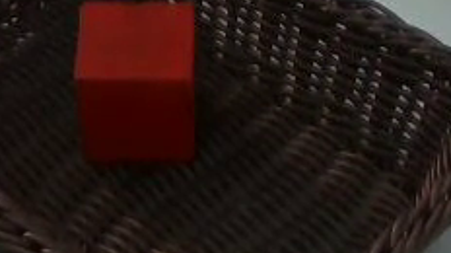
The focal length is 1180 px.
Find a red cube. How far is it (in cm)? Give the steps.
Pixel: (137, 47)
Edges: (135, 4), (135, 160)
Size in the image = 160 - 4 = 156 px
Real size ~ 6.6 cm
Depth = focal length * real size / size in the image = 1180 * 6.6 / 156 = 49.9 cm
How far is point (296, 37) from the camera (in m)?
0.526
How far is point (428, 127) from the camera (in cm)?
49.0
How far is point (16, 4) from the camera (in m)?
0.585
